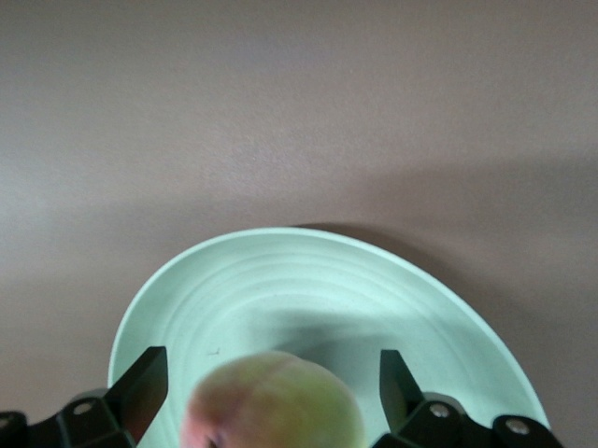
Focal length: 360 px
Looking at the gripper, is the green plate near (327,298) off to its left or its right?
right

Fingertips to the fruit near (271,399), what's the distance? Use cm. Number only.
3

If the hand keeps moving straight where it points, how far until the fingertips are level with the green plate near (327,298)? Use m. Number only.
0.03

